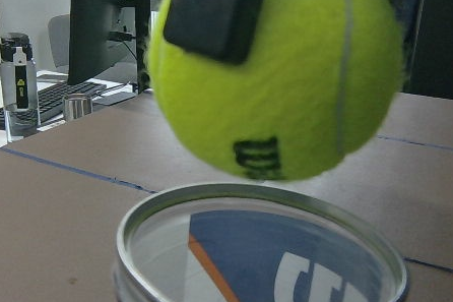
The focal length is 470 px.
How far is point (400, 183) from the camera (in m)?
0.687
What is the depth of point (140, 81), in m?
1.232
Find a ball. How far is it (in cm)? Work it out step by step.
Position in the image: (319, 74)
Edge pixels: (170, 123), (390, 6)
Size in pixels = sqrt((390 - 170)^2 + (123 - 6)^2) = 249 px
Real size ≈ 9.0 cm
Distance = focal length * real size / size in pixels = 470 * 9.0 / 249 = 17.0 cm
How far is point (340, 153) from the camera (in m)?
0.180
